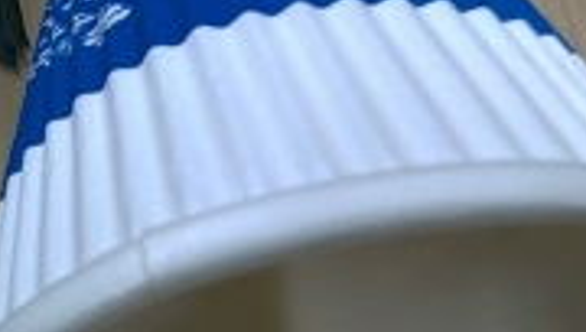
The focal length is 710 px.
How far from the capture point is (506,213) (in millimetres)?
44

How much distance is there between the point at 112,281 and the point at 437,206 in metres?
0.020

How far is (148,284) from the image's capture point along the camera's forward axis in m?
0.042

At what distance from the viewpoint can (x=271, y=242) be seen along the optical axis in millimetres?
41

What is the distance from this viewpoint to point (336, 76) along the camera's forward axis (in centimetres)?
5.0

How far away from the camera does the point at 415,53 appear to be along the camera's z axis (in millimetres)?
52

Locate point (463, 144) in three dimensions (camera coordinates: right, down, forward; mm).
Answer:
(11, -1, 45)

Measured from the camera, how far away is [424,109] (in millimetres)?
48

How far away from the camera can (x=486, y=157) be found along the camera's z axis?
0.146ft

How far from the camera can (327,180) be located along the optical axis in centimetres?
4.3

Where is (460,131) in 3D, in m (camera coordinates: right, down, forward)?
(0.011, -0.002, 0.046)

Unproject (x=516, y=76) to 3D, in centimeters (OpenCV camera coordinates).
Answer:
(1.6, -0.6, 5.2)

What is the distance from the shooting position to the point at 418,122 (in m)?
0.046
